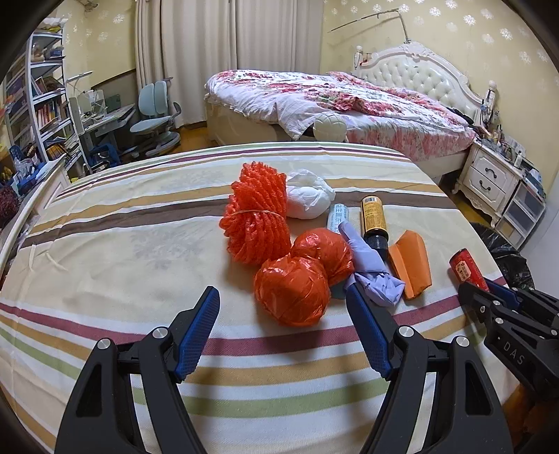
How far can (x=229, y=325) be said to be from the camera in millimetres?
130

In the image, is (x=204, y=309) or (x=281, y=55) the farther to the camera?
(x=281, y=55)

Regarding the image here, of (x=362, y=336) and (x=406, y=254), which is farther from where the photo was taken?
(x=406, y=254)

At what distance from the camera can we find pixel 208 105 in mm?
1662

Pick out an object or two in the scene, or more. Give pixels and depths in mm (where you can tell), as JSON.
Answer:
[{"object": "orange foam net", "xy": [257, 217]}, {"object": "white wad", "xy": [309, 195], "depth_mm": 182}, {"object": "orange paper", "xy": [412, 262], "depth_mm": 149}, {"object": "yellow bottle", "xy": [373, 218], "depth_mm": 179}, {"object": "orange plastic bag ball", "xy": [291, 292], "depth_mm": 107}, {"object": "purple glove", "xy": [371, 269], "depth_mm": 140}]

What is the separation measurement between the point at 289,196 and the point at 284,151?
17.1cm

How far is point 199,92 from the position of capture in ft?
6.73

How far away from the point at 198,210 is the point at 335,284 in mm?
157

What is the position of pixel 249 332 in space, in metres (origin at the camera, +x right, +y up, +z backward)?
(-0.021, -0.064, -0.128)

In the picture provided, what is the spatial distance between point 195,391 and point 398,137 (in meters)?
0.92

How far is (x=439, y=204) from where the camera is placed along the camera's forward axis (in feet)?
0.78

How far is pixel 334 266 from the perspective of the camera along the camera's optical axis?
136 mm

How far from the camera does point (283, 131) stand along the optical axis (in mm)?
699

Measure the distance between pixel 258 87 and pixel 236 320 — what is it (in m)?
1.15

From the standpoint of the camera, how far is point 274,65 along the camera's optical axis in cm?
218.8

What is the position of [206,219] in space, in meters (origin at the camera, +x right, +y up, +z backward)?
(-0.076, 0.015, -0.204)

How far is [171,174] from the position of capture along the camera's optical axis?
277 millimetres

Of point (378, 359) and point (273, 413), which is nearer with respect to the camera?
point (378, 359)
